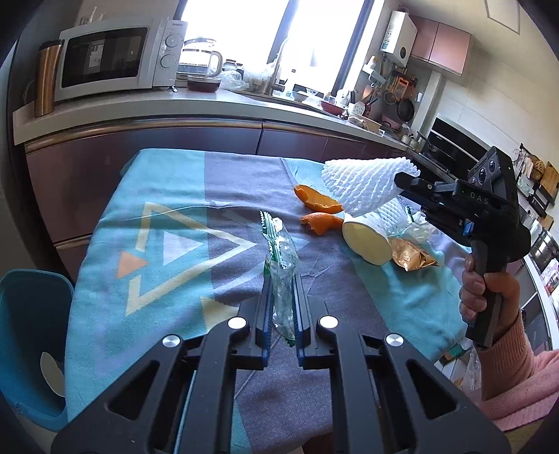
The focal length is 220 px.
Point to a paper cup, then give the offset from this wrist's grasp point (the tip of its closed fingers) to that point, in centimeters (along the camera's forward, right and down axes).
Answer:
(367, 240), offset (12.5, 10.8, -1.7)

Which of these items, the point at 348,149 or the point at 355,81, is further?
the point at 355,81

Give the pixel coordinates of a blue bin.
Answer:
(31, 335)

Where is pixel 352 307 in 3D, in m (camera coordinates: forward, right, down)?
(0.205, 0.074, 0.084)

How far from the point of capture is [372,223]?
251mm

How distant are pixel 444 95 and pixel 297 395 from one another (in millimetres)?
2486

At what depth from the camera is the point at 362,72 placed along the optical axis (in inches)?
53.54

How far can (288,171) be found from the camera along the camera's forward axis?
0.417 meters

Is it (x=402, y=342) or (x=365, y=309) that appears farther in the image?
(x=365, y=309)

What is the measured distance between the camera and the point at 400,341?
0.209ft

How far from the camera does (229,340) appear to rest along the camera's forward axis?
68 millimetres

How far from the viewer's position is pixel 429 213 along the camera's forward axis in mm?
230

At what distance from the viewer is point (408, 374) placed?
0.047 meters

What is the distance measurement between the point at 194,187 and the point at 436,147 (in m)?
1.842

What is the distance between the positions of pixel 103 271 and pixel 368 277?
11.45 inches

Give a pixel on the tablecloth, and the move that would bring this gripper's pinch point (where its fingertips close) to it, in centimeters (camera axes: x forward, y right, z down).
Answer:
(174, 223), offset (8.8, -11.8, -3.8)

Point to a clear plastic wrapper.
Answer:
(281, 258)

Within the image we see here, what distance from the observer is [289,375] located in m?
0.134

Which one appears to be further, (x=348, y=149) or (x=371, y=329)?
(x=348, y=149)

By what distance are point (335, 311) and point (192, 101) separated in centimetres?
54.8

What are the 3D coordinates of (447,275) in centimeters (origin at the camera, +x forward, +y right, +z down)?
(30.7, 31.0, 9.1)
